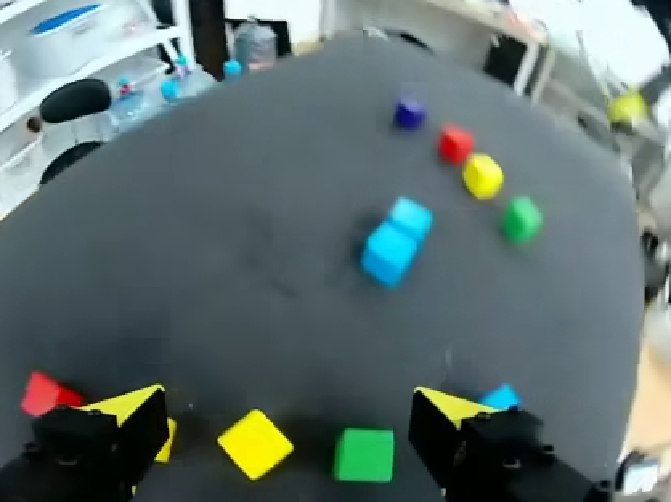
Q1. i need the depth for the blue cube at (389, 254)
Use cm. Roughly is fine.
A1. 24 cm

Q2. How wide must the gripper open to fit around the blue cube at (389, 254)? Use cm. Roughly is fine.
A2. 3 cm

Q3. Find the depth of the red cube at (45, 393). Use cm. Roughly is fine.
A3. 18 cm

